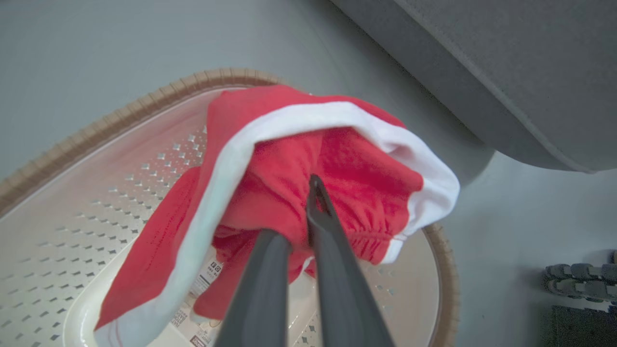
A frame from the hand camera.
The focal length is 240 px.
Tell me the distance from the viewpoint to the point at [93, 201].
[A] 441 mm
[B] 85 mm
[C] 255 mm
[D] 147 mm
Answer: D
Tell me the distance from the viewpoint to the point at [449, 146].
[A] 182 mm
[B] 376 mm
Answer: B
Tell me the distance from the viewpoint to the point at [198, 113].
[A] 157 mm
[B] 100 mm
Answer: A
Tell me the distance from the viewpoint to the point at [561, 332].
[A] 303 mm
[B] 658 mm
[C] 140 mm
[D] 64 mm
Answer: A
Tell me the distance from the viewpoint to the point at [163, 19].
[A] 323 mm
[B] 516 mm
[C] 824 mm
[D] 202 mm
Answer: A
